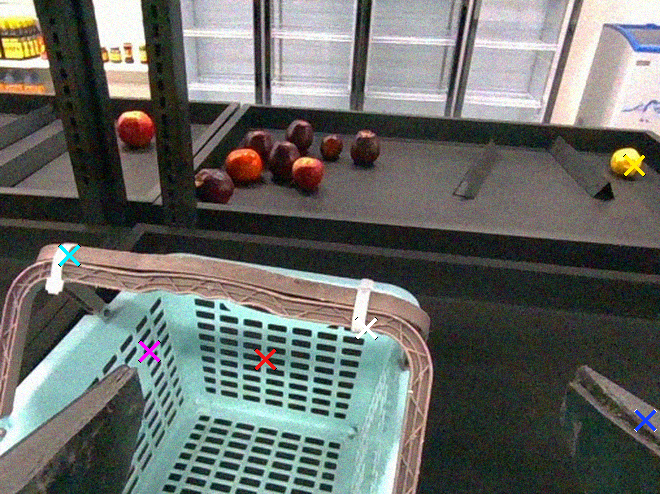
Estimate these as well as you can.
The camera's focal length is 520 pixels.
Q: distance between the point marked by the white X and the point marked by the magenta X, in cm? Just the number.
30.5

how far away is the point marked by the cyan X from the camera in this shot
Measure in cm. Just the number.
34.4

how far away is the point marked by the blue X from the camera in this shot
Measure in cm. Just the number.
8.3

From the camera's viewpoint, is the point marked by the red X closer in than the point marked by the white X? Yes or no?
no

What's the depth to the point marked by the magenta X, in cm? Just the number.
51.7

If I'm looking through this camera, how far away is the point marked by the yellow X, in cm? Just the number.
137.4

